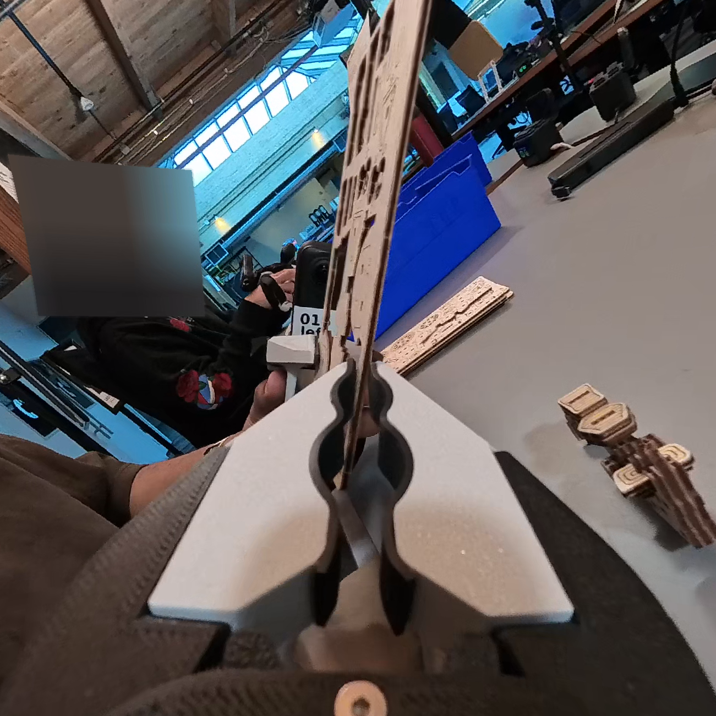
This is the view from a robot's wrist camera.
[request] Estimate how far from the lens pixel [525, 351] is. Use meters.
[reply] Depth: 0.327 m.
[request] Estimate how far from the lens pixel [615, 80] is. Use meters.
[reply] Depth: 0.671 m.
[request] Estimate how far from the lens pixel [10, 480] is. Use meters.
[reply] Depth: 0.327 m.
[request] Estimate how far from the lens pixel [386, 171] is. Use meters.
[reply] Depth: 0.142 m.
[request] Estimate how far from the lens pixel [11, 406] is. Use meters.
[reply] Depth: 4.306 m.
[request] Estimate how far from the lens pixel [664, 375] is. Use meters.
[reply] Depth: 0.217 m.
